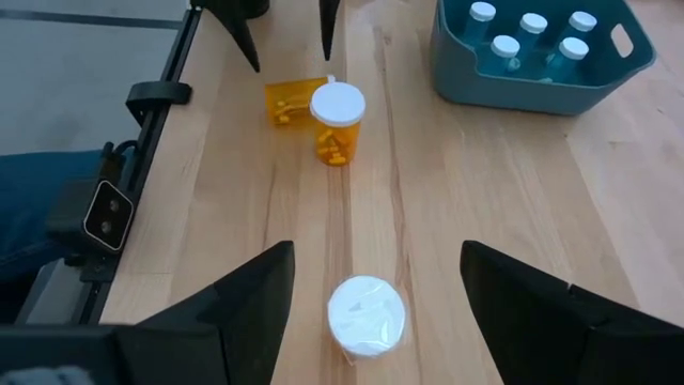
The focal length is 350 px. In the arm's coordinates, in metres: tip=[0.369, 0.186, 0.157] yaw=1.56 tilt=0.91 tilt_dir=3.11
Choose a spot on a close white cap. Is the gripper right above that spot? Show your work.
Close white cap: at (367, 311)
Spot straight below the gripper: (357, 320)
Offset right in the image ≈ 0.006 m
Offset up in the image ≈ 0.005 m
Image right, in the arm's axes = (cos(yaw), sin(yaw)) = (cos(1.56), sin(1.56)) = (0.011, 1.000)
Image up, in the arm's axes = (-sin(yaw), cos(yaw)) = (-1.000, 0.011)
Move = offset right × image right + offset up × image up = 0.006 × (0.011, 1.000) + 0.005 × (-1.000, 0.011) = (-0.005, 0.006) m
Goal = tip + move = (0.369, 0.186) + (-0.005, 0.006) = (0.364, 0.192) m
Length of the move = √((-0.005)² + 0.006²) = 0.008 m
Lined up (within 0.02 m)? 0.008 < 0.02, so yes
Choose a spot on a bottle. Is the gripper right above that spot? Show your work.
Bottle: at (476, 22)
Spot straight below the gripper: (357, 320)
Offset right in the image ≈ 0.138 m
Offset up in the image ≈ 0.316 m
Image right, in the arm's axes = (cos(yaw), sin(yaw)) = (cos(1.56), sin(1.56)) = (0.011, 1.000)
Image up, in the arm's axes = (-sin(yaw), cos(yaw)) = (-1.000, 0.011)
Move = offset right × image right + offset up × image up = 0.138 × (0.011, 1.000) + 0.316 × (-1.000, 0.011) = (-0.314, 0.141) m
Goal = tip + move = (0.369, 0.186) + (-0.314, 0.141) = (0.055, 0.327) m
Length of the move = √((-0.314)² + 0.141²) = 0.344 m
Lined up (within 0.02 m)? 0.344 ≥ 0.02, so no
